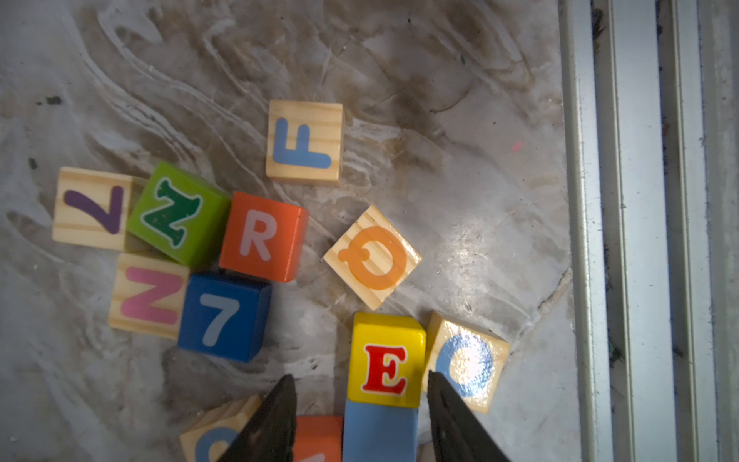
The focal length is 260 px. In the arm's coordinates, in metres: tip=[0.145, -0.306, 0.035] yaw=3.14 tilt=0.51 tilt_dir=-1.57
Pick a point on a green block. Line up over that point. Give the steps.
Green block: at (178, 218)
Where the gripper would land: (365, 380)
Offset right in the image: about -0.072 m
Offset up in the image: about 0.059 m
Image right, in the arm's axes = (cos(yaw), sin(yaw)) = (cos(3.14), sin(3.14)) = (-1.000, 0.002)
Image up, in the arm's axes = (-sin(yaw), cos(yaw)) = (-0.002, -1.000)
Move = offset right * image right + offset up * image up = -0.072 * (-1.000, 0.002) + 0.059 * (-0.002, -1.000) = (0.072, -0.059) m
Goal = tip + move = (0.145, -0.306) + (0.072, -0.059) = (0.217, -0.365) m
Distance to move = sqrt(0.072^2 + (-0.059)^2) = 0.093 m
Lined up before the move (within 0.02 m)? 0.093 >= 0.02, so no
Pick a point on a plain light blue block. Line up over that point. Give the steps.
Plain light blue block: at (381, 429)
Where the gripper would land: (365, 380)
Offset right in the image: about 0.006 m
Offset up in the image: about -0.020 m
Image right, in the arm's axes = (cos(yaw), sin(yaw)) = (cos(3.14), sin(3.14)) = (-1.000, 0.002)
Image up, in the arm's axes = (-sin(yaw), cos(yaw)) = (-0.002, -1.000)
Move = offset right * image right + offset up * image up = 0.006 * (-1.000, 0.002) + (-0.020) * (-0.002, -1.000) = (-0.006, 0.020) m
Goal = tip + move = (0.145, -0.306) + (-0.006, 0.020) = (0.139, -0.286) m
Distance to move = sqrt((-0.006)^2 + 0.020^2) = 0.021 m
Lined up before the move (within 0.02 m)? 0.021 >= 0.02, so no
